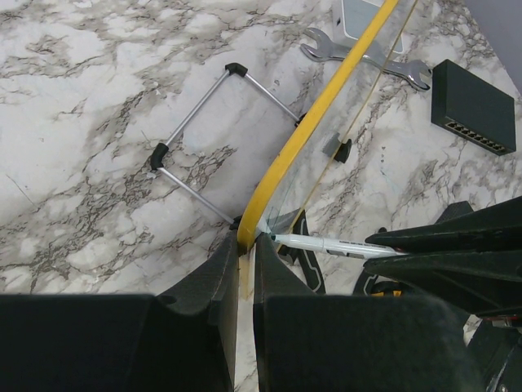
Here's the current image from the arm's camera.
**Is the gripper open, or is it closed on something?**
The gripper looks closed on the end of a yellow-edged item.

**Which is closer, the wrench located at (396, 68) or the spot located at (342, 245), to the gripper fingertips? Answer in JSON.**
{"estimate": "spot located at (342, 245)"}

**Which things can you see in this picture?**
I can see a yellow-edged clear item, a metal wrench, a dark box with a row of ports, a thin metal frame with black corners, a white stick-like object and dark gripper parts on a marbled surface.

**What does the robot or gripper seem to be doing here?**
Handling a yellow-edged, clear item

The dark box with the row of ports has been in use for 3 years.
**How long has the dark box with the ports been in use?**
3 years

